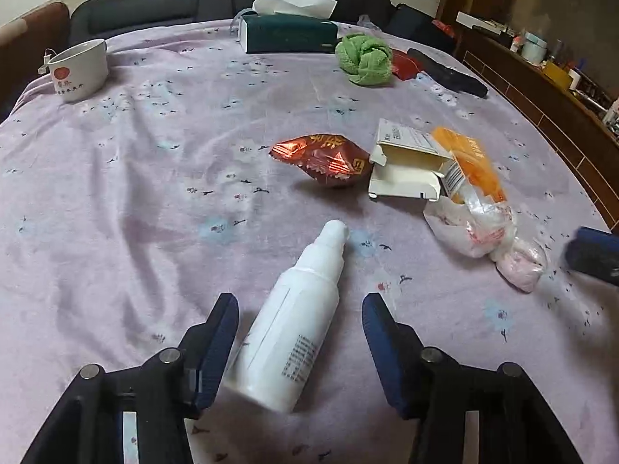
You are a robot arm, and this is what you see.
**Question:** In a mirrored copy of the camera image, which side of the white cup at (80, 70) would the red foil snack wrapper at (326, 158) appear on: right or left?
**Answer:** Left

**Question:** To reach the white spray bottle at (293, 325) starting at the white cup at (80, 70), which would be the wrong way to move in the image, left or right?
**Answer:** Left

